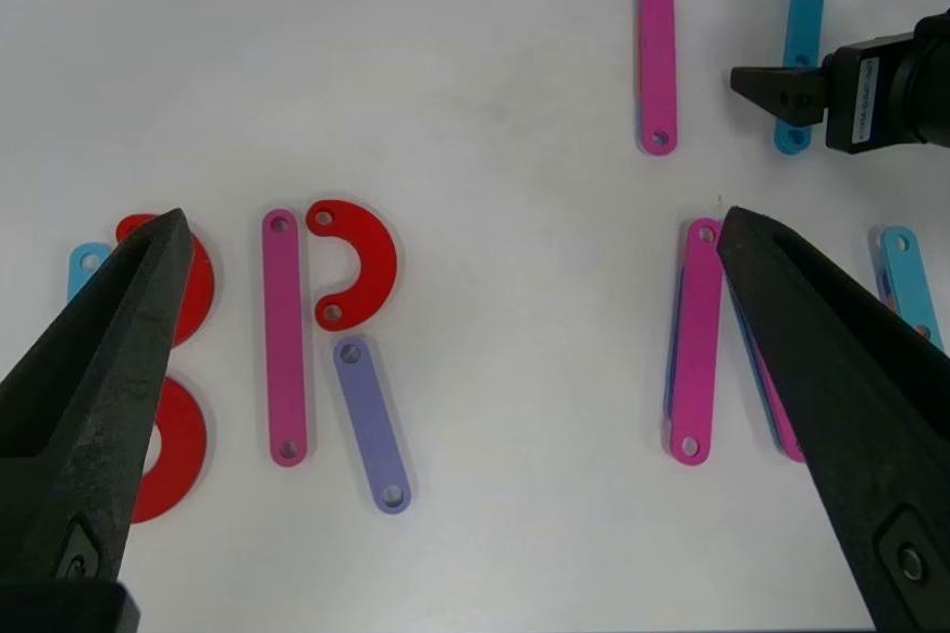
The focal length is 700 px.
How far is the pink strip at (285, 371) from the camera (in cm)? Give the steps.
True span: about 13.0 cm
Edge pixels: (280, 209), (289, 465)
Span in the image = sqrt((289 - 280)^2 + (465 - 209)^2) = 256 px
Depth = focal length * true span / span in the image = 700 * 13.0 / 256 = 35.5 cm
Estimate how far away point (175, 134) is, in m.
0.382
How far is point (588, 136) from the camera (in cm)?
40.1
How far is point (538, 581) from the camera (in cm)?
33.4
